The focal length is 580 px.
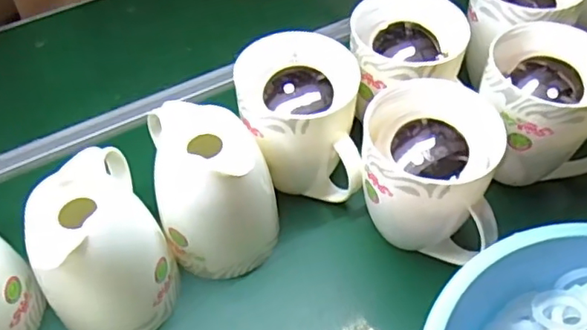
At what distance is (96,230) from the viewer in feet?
1.877

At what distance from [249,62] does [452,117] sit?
250 mm

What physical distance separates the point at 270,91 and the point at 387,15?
0.193 metres

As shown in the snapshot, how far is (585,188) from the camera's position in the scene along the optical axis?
0.839 m

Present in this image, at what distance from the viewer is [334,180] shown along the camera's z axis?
0.818 meters

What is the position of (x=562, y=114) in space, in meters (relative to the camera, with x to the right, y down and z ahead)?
(0.308, -0.058, 0.661)

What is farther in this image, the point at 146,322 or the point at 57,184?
the point at 146,322

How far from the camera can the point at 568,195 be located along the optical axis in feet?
2.730

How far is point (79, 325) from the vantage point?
659 millimetres

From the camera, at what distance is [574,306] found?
61.4 centimetres

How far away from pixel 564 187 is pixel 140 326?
1.984ft

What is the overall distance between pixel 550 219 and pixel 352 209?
0.296 metres

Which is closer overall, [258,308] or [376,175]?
[376,175]

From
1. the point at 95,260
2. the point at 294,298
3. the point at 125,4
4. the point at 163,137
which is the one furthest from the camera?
the point at 125,4

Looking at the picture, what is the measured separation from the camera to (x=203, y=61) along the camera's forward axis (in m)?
1.023

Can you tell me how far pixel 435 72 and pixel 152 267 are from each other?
16.09 inches

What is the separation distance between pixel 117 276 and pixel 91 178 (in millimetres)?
111

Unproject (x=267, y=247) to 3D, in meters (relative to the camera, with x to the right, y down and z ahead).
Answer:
(-0.034, 0.105, 0.735)

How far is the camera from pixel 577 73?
718 millimetres

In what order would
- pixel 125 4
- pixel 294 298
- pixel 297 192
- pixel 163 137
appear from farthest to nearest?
pixel 125 4 → pixel 297 192 → pixel 294 298 → pixel 163 137

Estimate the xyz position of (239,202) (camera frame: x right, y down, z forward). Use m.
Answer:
(-0.061, 0.042, 0.653)

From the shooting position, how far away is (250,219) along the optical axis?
683 millimetres

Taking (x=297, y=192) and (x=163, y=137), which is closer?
(x=163, y=137)
